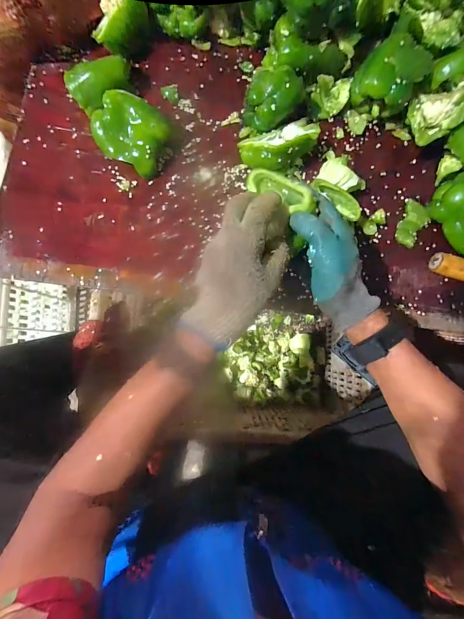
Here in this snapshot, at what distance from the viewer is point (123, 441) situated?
255 millimetres

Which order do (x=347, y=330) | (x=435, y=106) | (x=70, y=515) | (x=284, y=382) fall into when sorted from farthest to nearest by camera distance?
(x=284, y=382), (x=435, y=106), (x=347, y=330), (x=70, y=515)

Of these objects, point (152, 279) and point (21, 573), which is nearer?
point (21, 573)

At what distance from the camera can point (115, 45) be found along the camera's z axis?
0.45 metres

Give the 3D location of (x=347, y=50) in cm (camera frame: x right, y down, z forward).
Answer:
(16.3, -36.6, 39.9)

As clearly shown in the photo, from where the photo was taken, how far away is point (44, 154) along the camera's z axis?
447 mm

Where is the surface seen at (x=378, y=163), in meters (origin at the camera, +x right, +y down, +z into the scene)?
(0.234, -0.233, 0.452)

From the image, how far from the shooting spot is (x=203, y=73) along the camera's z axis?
473 millimetres

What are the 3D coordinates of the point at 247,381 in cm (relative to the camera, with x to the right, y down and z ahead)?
(3.7, 17.1, 67.4)

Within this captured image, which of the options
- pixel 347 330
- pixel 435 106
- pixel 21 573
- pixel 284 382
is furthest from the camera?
pixel 284 382

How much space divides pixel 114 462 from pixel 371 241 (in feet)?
1.46

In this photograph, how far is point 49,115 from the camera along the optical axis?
453 millimetres

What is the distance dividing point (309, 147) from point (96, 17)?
0.40 m

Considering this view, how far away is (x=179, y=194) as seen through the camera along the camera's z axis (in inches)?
17.53

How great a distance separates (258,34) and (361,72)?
182 millimetres

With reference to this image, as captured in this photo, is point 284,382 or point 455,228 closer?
point 455,228

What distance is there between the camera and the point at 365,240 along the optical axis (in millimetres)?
441

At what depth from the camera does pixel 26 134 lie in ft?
1.48

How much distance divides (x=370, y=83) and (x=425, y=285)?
0.30 m

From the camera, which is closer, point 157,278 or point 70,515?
point 70,515

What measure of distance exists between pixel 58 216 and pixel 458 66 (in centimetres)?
60.4

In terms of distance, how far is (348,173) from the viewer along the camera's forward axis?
403 mm

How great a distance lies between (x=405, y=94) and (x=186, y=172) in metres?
0.33
